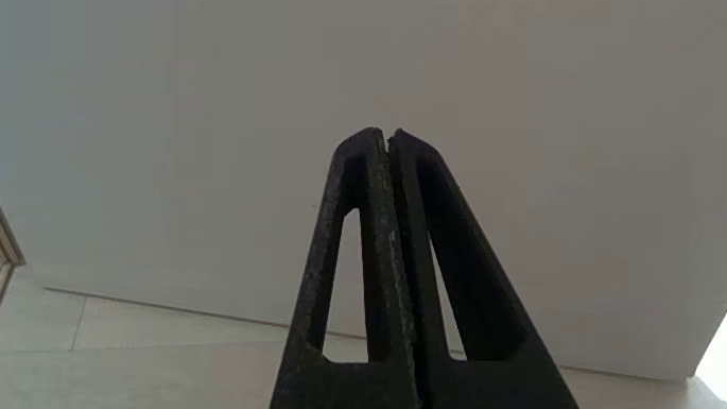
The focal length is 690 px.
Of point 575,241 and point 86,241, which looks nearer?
point 575,241

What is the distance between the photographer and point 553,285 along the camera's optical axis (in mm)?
787

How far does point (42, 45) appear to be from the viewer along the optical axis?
0.72 metres

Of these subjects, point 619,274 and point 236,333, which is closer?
point 619,274

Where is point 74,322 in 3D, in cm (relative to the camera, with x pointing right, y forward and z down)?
(-42.4, 99.7, 17.3)

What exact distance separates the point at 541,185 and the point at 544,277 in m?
0.13

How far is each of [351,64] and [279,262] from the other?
315 millimetres

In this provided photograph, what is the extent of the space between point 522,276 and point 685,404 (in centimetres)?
33.3

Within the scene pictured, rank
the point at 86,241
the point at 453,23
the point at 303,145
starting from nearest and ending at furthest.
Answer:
1. the point at 453,23
2. the point at 303,145
3. the point at 86,241

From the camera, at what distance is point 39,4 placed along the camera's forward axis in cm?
68.7

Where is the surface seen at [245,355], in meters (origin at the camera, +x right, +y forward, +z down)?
(-0.165, 0.964, 0.210)

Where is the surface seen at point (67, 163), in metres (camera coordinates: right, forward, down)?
(-0.369, 0.841, -0.051)

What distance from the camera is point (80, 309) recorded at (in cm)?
101.3

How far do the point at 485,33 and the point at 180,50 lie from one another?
0.30 meters

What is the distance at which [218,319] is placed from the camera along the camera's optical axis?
39.48 inches

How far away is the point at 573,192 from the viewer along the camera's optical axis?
2.281 feet

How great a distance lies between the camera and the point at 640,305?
77.6 centimetres

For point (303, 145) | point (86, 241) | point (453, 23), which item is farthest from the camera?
point (86, 241)

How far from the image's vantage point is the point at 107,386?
92.4 cm

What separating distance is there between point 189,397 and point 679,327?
60.6cm

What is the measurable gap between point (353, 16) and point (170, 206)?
0.37m

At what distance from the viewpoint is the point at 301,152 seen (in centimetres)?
74.3

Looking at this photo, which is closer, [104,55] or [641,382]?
[104,55]
